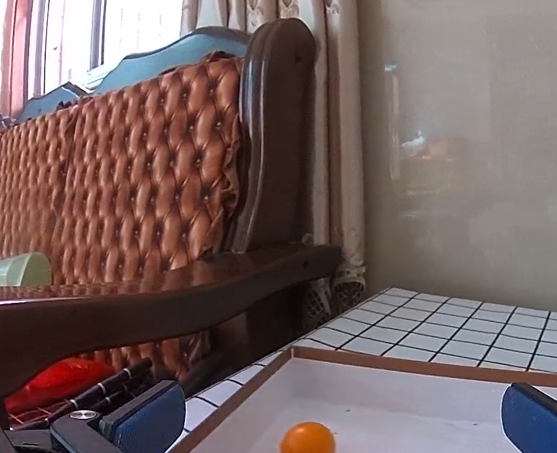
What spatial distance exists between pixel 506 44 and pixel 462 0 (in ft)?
0.315

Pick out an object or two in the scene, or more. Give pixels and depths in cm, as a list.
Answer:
- white brown-rimmed cardboard tray [495,380]: 30.8 cm

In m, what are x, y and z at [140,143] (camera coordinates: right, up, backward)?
(-0.227, 0.136, -0.764)

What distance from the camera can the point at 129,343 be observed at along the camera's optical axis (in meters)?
0.409

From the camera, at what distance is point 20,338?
1.034 feet

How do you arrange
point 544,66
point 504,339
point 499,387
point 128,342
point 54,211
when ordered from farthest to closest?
1. point 54,211
2. point 544,66
3. point 504,339
4. point 128,342
5. point 499,387

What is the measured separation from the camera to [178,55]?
0.795 m

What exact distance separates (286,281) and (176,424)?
0.477 metres

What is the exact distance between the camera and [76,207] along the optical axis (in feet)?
2.860

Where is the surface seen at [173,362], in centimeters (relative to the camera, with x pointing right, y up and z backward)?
(-14.9, -18.4, -63.8)

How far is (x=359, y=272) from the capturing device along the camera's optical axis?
73.4 cm

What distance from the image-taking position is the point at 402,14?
2.223ft

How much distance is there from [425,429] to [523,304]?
0.379 meters

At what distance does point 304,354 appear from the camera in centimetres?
37.3

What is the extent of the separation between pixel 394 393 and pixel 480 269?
1.215 feet

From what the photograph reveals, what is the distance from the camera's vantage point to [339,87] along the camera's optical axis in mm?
700

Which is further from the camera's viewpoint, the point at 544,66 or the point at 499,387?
the point at 544,66

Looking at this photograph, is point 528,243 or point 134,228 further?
point 134,228
